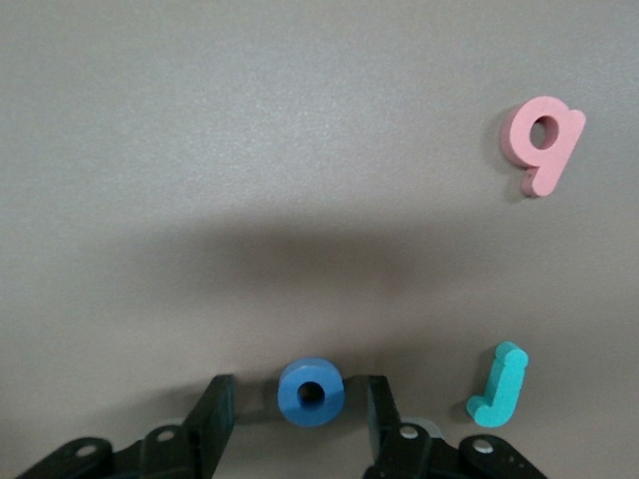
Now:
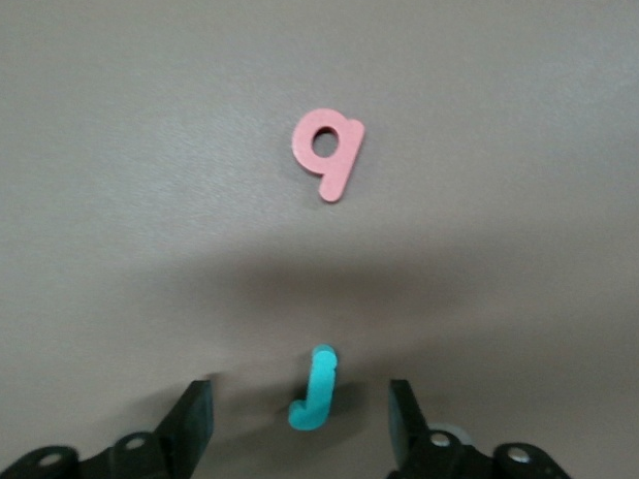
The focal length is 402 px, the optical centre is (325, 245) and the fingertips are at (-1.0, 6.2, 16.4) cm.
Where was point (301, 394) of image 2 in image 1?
[479, 391]
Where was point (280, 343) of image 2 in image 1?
[464, 338]
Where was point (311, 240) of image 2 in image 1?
[508, 235]
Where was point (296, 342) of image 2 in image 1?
[479, 338]
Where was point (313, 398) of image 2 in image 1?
[500, 396]
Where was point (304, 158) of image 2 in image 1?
[519, 148]
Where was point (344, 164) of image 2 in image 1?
[560, 157]
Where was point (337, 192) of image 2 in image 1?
[550, 187]
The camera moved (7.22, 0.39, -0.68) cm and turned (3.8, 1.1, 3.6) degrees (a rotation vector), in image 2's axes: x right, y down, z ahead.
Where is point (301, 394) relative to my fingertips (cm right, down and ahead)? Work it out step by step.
In image 1: (479, 391)
Lens distortion: small
Without the rotation = (479, 391) rotated by (-3.8, -1.1, -3.6) degrees = (484, 411)
Parallax in x = 484 − 301 = 183 px
Pixels from centre = 484 − 325 = 159 px
Depth = (focal length × move right − pixels from centre × move ahead) / parallax = (402 × 7.22 − 159 × (-0.68)) / 183 = (2902.44 − (-108.12)) / 183 = 3010.56 / 183 = 16.5 cm
Right of the camera = (x − centre x) × depth / focal length = (301 − 325) × 16.5 / 402 = -1.0 cm
Down from the camera = (y − centre y) × depth / focal length = (394 − 245) × 16.5 / 402 = 6.1 cm
From the fingertips = (right, down, depth) − fingertips = (-1.0, 6.1, 16.5) − (-1.0, 6.2, 16.4) = (0.0, -0.1, 0.1) cm
If I closed now, would that point be between the fingertips? yes
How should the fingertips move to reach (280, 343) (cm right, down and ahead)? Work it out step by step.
In image 1: (464, 338)
Lens distortion: small
Without the rotation = (464, 338) rotated by (-3.8, -1.1, -3.6) degrees = (464, 357)
Parallax in x = 464 − 280 = 184 px
Pixels from centre = 464 − 325 = 139 px
Depth = (focal length × move right − pixels from centre × move ahead) / parallax = (402 × 7.22 − 139 × (-0.68)) / 184 = (2902.44 − (-94.52)) / 184 = 2996.96 / 184 = 16.3 cm
Right of the camera = (x − centre x) × depth / focal length = (280 − 325) × 16.3 / 402 = -1.8 cm
Down from the camera = (y − centre y) × depth / focal length = (343 − 245) × 16.3 / 402 = 4.0 cm
From the fingertips = (right, down, depth) − fingertips = (-1.8, 4.0, 16.3) − (-1.0, 6.2, 16.4) = (-0.8, -2.2, -0.1) cm
If I closed now, would that point be between the fingertips? no
